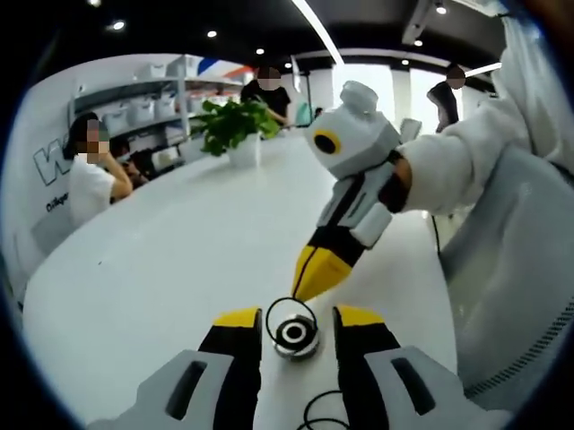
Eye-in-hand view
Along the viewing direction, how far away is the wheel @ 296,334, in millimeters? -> 134 millimeters, roughly.
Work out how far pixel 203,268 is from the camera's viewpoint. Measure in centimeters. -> Roughly 23.7 centimeters from the viewpoint.
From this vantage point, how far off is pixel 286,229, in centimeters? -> It's 30.6 centimeters away.
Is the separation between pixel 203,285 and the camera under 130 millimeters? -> No
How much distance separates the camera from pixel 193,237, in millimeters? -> 306 millimeters from the camera.
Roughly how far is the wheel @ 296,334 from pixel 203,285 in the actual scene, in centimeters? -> Estimated: 13.8 centimeters.
